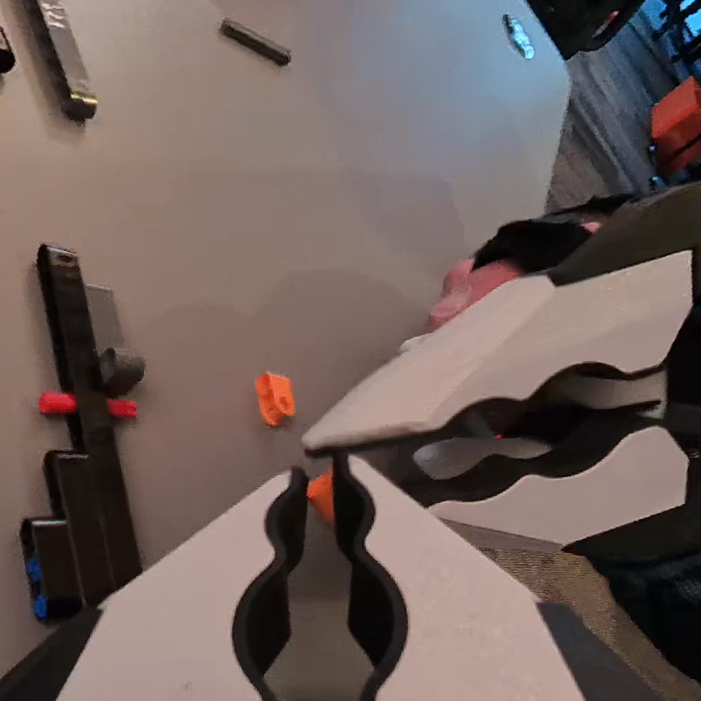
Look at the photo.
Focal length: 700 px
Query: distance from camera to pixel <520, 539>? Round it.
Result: Somewhere near 17 centimeters.
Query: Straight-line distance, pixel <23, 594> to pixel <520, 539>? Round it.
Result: About 12 centimeters.
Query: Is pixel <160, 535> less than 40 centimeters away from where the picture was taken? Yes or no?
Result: yes
